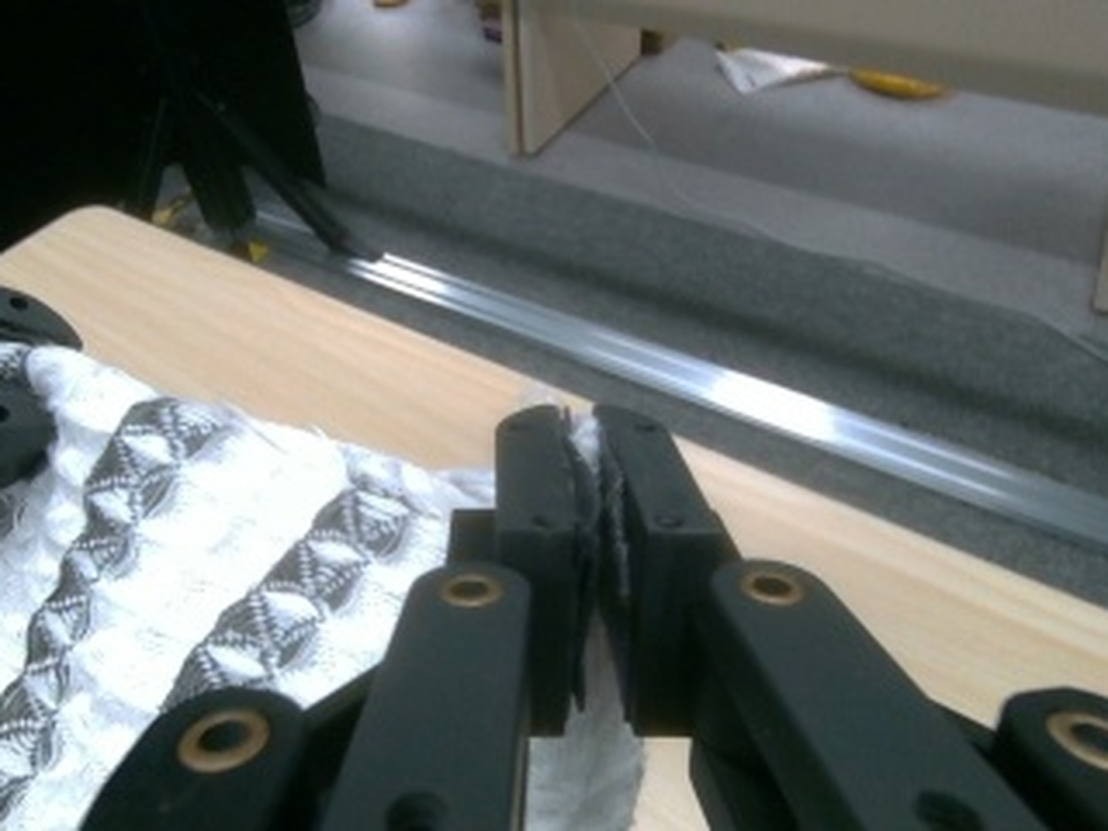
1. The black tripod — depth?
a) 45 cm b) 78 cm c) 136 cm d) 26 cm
c) 136 cm
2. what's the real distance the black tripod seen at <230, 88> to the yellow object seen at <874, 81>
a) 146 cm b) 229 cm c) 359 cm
a) 146 cm
